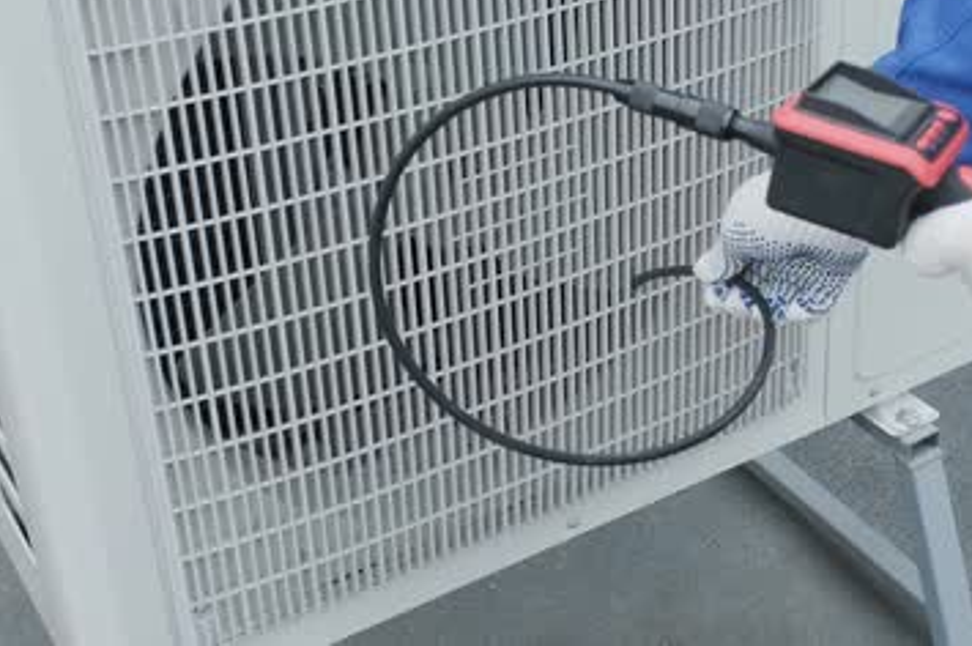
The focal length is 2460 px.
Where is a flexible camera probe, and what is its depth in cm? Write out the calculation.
Position in the image: (817, 179)
Endpoints: (379, 316), (965, 124)
Size in pixels = sqrt((965 - 379)^2 + (316 - 124)^2) = 617 px
Real size: about 31.6 cm
Depth = focal length * real size / size in pixels = 2460 * 31.6 / 617 = 126.0 cm
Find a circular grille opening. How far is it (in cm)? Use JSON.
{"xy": [354, 105], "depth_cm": 146.9}
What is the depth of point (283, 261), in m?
1.476
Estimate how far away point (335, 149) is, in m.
1.468
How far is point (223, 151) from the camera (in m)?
1.428
